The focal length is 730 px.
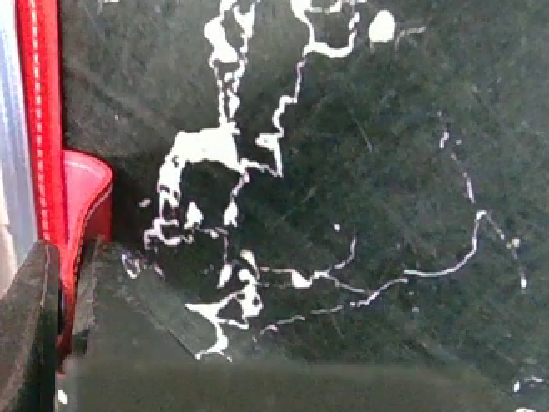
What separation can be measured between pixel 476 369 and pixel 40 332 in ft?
0.270

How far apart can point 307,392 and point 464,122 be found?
93 mm

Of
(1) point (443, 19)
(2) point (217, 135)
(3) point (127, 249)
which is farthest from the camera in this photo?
(3) point (127, 249)

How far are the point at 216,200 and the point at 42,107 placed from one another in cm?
3.9

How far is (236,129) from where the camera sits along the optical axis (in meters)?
0.136

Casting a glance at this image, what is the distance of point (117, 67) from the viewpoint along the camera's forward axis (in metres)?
0.140

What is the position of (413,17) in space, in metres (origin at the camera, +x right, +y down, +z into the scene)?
(0.021, -0.029, 0.117)

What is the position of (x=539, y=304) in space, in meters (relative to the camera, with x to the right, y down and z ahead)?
(0.042, 0.016, 0.130)

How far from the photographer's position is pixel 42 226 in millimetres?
144

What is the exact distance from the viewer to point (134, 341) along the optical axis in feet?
0.292

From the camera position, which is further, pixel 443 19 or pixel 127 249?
pixel 127 249

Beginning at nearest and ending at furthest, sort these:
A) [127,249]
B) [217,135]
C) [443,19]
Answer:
[443,19] → [217,135] → [127,249]

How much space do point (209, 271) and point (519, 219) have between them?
60 millimetres

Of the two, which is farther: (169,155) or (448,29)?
(169,155)

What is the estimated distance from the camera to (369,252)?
0.452ft

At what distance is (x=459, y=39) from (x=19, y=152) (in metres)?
0.079

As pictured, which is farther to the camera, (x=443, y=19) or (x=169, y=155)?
(x=169, y=155)

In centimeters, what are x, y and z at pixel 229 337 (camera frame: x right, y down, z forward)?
(-1.0, 2.8, 15.9)

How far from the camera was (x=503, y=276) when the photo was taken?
0.130 m

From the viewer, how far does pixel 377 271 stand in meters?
0.139

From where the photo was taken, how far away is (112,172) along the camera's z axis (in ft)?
0.496

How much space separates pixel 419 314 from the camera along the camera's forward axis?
139 millimetres
